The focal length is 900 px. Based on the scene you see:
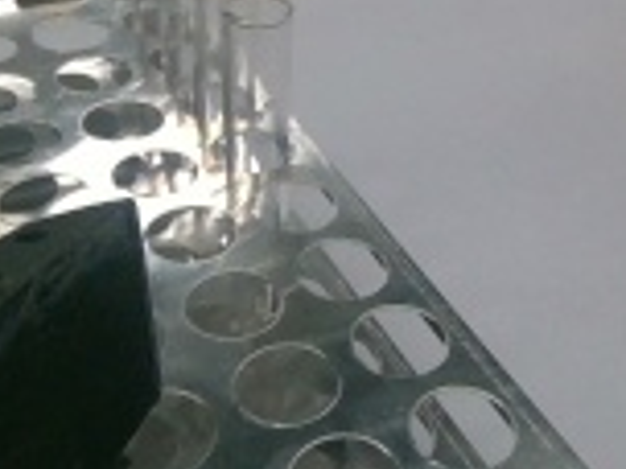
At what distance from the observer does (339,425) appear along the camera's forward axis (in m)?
0.161

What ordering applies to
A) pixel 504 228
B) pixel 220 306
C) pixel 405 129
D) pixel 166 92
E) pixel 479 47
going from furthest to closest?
pixel 479 47 → pixel 405 129 → pixel 504 228 → pixel 166 92 → pixel 220 306

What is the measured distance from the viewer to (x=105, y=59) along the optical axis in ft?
0.828

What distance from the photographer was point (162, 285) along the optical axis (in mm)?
187

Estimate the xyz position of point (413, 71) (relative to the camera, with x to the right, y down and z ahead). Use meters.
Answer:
(0.045, -0.071, 0.391)

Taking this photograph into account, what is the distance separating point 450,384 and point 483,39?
27.9cm

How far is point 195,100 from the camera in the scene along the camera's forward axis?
0.237 meters

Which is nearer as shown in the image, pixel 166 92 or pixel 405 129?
pixel 166 92

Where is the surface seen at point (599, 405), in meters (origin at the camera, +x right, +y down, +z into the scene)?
(0.083, 0.050, 0.252)

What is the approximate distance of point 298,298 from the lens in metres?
0.185

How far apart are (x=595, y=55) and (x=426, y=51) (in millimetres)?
81

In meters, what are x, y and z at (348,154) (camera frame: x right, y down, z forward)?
(0.014, -0.031, 0.345)

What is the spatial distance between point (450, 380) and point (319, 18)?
28.8 cm

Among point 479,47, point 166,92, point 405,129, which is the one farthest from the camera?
point 479,47

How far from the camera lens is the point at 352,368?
171mm

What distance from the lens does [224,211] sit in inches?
8.06

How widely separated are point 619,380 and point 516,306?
4.1 centimetres

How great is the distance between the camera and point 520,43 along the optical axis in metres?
0.412

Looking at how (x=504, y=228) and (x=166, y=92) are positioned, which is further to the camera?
(x=504, y=228)

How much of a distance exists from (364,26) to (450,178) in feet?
0.388

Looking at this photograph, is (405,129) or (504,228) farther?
(405,129)

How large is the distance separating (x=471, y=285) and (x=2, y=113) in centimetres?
14.4

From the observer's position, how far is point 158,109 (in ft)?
0.772
